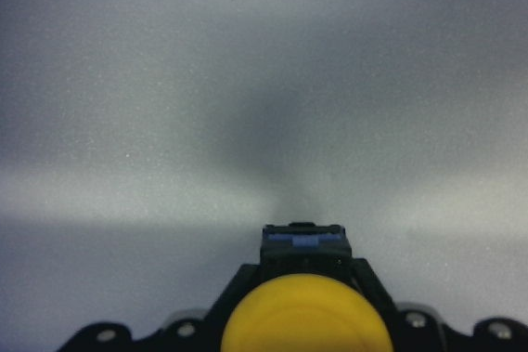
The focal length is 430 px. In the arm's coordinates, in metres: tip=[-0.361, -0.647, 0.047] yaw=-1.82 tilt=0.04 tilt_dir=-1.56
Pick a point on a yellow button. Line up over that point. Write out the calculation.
Yellow button: pixel (295, 312)
Where the gripper would land: (295, 262)
Error right in the image ≈ -0.007 m
Error up in the image ≈ 0.019 m (measured in the arm's xy plane; from this camera angle, the point appears below the landing spot)
Image right, in the arm's axes = (cos(yaw), sin(yaw)) = (cos(-1.82), sin(-1.82)) = (-0.247, -0.969)
Image up, in the arm's axes = (-sin(yaw), cos(yaw)) = (0.969, -0.247)
Move = error right * image right + error up * image up = -0.007 * (-0.247, -0.969) + 0.019 * (0.969, -0.247) = (0.020, 0.002) m
Target = tip + move = (-0.361, -0.647) + (0.020, 0.002) = (-0.341, -0.645) m
Length of the move = sqrt(0.020^2 + 0.002^2) = 0.02010 m
Lined up to begin with (within 0.02 m)? 0.02010 >= 0.02, so no
